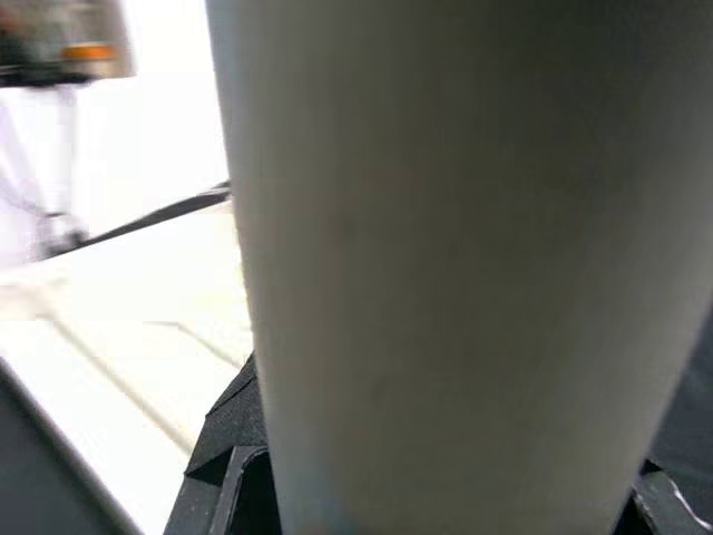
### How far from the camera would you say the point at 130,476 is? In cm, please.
18.1 centimetres

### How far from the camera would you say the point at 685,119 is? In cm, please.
4.1 centimetres

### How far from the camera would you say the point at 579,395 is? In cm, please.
5.0 centimetres

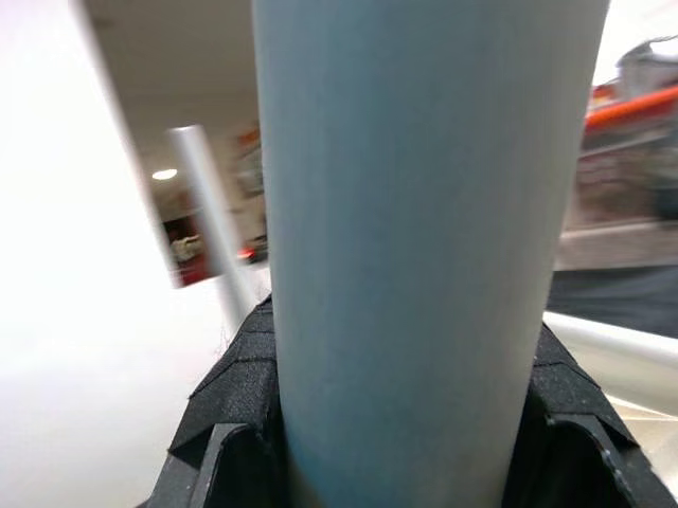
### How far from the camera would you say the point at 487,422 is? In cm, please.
5.6 centimetres

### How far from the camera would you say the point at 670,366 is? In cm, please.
34.7 centimetres

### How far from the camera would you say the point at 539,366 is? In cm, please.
6.7 centimetres

